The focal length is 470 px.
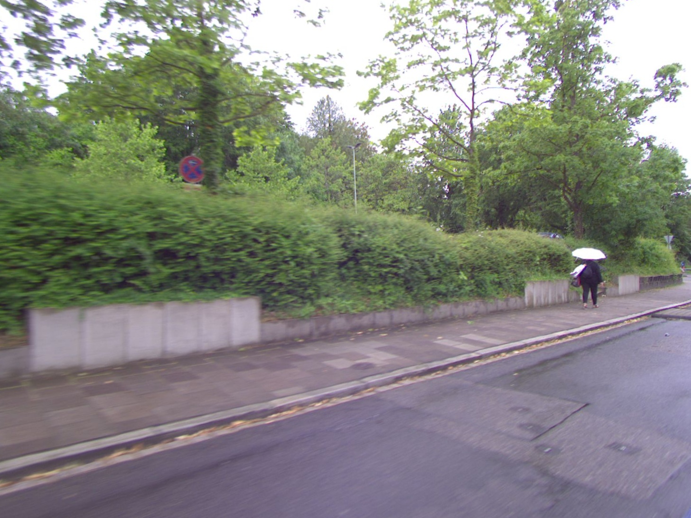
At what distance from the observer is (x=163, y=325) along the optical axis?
6.29 meters

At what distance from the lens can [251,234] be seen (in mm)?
7536

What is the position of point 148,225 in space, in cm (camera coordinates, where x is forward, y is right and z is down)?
(616, -259, -42)

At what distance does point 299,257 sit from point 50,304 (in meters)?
3.65

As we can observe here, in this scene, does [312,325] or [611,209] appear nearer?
[312,325]

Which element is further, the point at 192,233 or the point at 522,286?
the point at 522,286

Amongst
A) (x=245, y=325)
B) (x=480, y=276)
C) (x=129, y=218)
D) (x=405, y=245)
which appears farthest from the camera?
(x=480, y=276)

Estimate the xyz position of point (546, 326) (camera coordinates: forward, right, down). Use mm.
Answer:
(9720, 4127, 1324)

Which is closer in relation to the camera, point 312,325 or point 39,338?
point 39,338

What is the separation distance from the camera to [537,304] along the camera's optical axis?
1336cm

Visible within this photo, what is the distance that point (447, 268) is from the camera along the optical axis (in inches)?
419

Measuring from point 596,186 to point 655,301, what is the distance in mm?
5456

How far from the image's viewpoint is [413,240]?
33.5 feet

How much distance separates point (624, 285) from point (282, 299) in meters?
16.3

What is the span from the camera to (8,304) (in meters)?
5.38

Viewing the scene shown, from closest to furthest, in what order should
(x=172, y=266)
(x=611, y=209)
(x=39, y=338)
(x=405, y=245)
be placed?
(x=39, y=338) → (x=172, y=266) → (x=405, y=245) → (x=611, y=209)

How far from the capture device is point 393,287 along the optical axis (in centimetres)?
961

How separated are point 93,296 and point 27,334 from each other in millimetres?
782

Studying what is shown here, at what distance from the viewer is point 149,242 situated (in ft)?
20.7

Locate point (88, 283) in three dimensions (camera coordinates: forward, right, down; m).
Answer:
(5.91, -3.24, 0.29)

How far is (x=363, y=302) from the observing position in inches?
353

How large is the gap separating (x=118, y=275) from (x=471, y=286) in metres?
7.41

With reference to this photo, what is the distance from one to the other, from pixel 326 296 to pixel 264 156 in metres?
36.4
